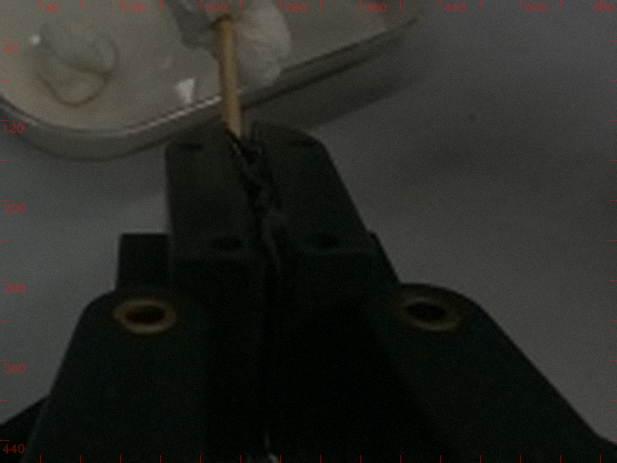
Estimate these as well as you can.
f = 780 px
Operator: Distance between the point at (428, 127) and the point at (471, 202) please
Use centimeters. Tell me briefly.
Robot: Estimated: 3 cm.
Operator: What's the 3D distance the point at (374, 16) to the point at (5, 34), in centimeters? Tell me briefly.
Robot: 12 cm or so.
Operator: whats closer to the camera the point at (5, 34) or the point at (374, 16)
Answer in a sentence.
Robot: The point at (5, 34) is in front.
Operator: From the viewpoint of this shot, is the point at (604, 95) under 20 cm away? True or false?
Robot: False
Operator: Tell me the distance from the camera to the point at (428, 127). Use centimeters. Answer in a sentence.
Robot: It's about 25 cm away.
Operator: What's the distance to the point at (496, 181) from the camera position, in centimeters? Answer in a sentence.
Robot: The point at (496, 181) sits about 24 cm away.
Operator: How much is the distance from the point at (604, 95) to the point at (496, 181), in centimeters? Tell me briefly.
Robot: Roughly 7 cm.
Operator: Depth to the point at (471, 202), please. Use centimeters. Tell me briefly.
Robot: Estimated at 23 cm.
